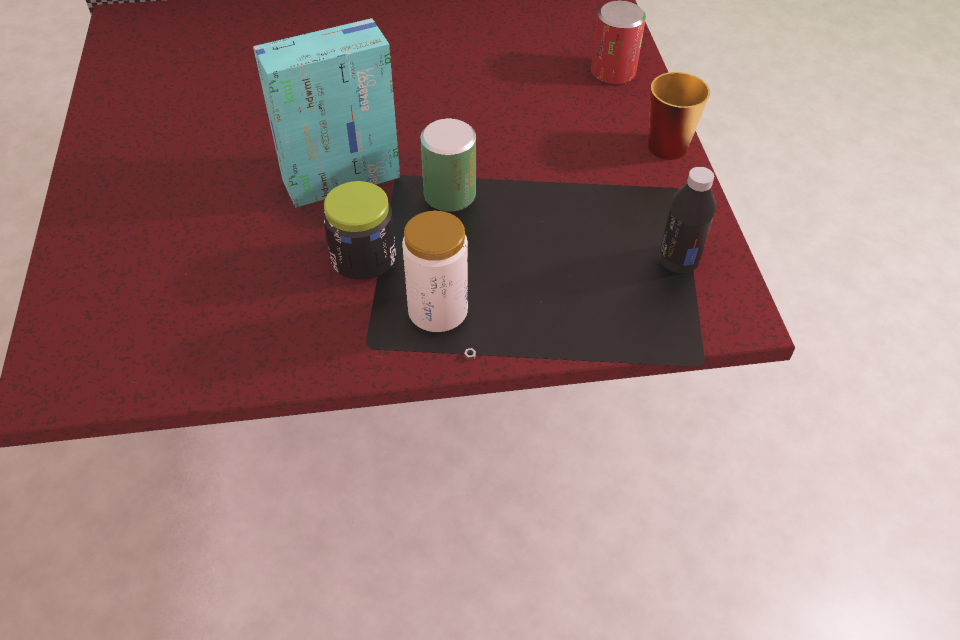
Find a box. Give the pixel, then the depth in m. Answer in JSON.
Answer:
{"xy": [330, 108], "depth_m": 1.133}

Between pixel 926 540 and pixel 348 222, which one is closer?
pixel 348 222

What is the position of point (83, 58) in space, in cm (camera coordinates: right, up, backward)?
(-65.7, 43.3, -145.2)

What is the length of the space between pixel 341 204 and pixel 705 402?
3.926 feet

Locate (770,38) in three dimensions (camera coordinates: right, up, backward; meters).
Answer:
(0.973, 0.943, -2.934)

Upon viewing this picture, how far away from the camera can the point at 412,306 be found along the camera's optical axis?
1.069m

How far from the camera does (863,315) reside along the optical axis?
217.5cm

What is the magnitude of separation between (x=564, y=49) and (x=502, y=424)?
850 millimetres

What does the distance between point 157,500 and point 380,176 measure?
3.234 ft

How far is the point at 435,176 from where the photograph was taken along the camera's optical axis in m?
1.178

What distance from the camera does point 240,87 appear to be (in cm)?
140.5

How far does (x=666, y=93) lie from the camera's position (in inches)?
50.62

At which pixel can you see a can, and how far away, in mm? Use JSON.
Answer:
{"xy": [617, 42], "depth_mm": 1353}

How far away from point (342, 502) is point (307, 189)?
33.24 inches

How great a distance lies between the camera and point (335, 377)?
104.8 centimetres

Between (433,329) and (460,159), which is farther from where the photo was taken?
(460,159)

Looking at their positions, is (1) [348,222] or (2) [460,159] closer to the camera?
(1) [348,222]

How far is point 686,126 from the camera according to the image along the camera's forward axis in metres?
1.247

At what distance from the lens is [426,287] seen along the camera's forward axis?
1022 mm
